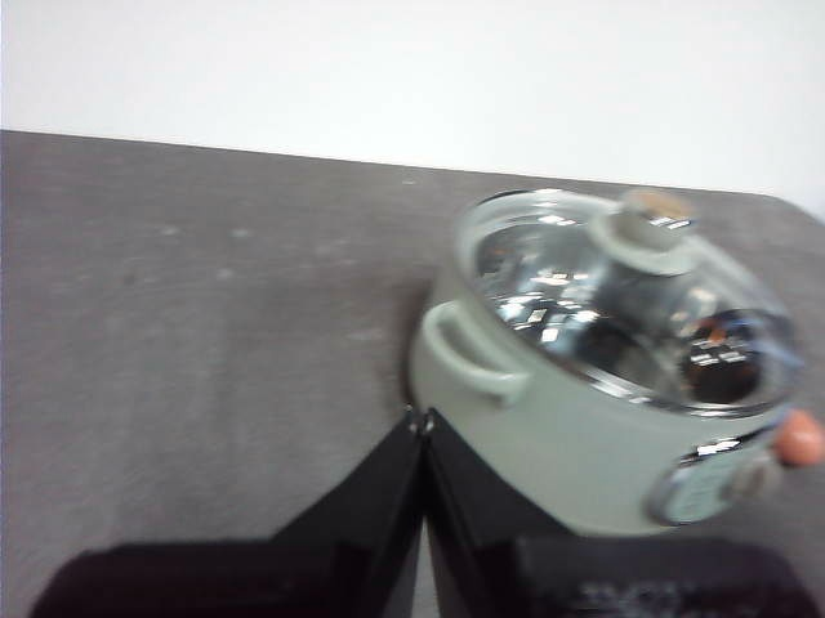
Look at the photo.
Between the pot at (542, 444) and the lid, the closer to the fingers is the pot.
